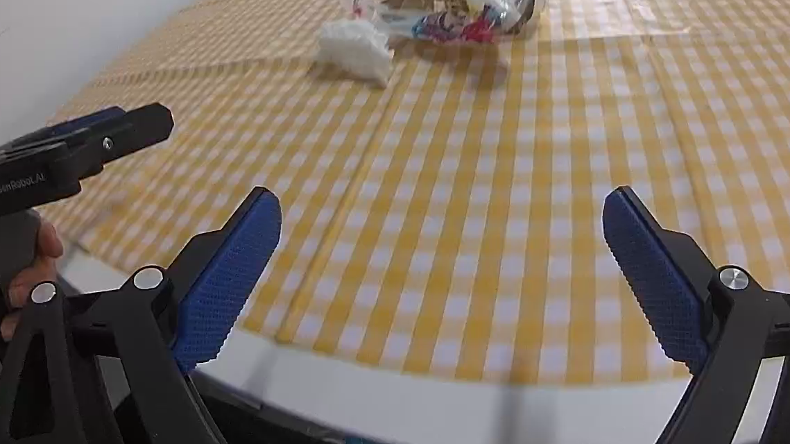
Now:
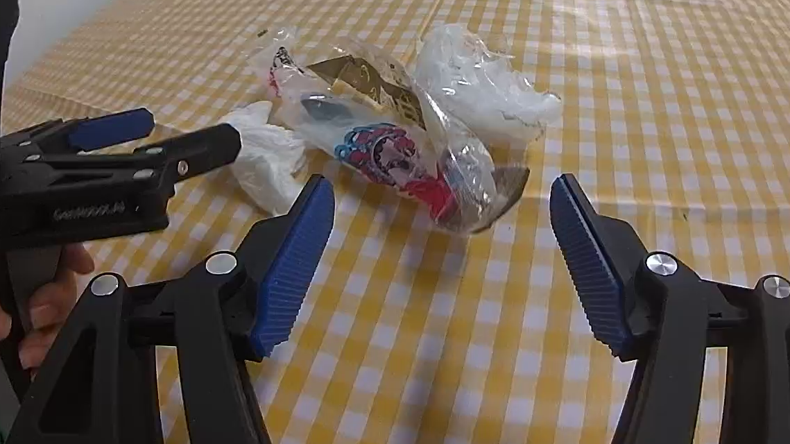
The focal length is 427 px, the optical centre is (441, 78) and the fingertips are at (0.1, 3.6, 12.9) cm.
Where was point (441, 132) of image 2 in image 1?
out of view
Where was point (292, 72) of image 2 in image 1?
[370, 0]
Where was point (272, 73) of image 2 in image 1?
[356, 4]
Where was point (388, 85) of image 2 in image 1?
out of view
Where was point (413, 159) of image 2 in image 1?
[465, 19]
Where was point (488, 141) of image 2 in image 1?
out of view
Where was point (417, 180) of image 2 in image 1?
[470, 24]
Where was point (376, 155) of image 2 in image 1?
[441, 23]
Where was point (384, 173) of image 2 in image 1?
[448, 32]
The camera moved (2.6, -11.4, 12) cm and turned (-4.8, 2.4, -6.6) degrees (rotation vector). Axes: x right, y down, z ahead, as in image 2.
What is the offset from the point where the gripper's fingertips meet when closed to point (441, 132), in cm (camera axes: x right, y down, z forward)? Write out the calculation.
Match in image 1: out of view, so can't triangulate
Depth: about 20.9 cm
Right of the camera = (x - centre x) * depth / focal length = (441 - 441) * 20.9 / 427 = 0.0 cm
Down from the camera = (y - centre y) * depth / focal length = (132 - 78) * 20.9 / 427 = 2.6 cm
Offset = (right, down, depth) - fingertips = (0.0, 2.6, 20.9) - (0.1, 3.6, 12.9) = (-0.1, -1.0, 8.0) cm
Would closing now pinch that exact spot? no
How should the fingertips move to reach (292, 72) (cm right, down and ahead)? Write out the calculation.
Match in image 1: (370, 0)
Lens distortion: small
Corrected for the turn = (370, 0) rotated by (4.8, -2.4, 6.6) degrees = (362, -47)
Disparity in y = -47 - 72 = -119 px
Pixels from centre = -47 - 78 = -125 px
Depth = (focal length * move down - pixels from centre * move ahead) / disparity = (427 * (-11.4) - (-125) * 12) / (-119) = (-4867.8 - (-1500)) / (-119) = -3367.8 / (-119) = 28.3 cm
Right of the camera: about -10.3 cm
Down from the camera: about -0.4 cm
Offset = (right, down, depth) - fingertips = (-10.3, -0.4, 28.3) - (0.1, 3.6, 12.9) = (-10.4, -4.0, 15.4) cm
Would closing now pinch that exact spot? no
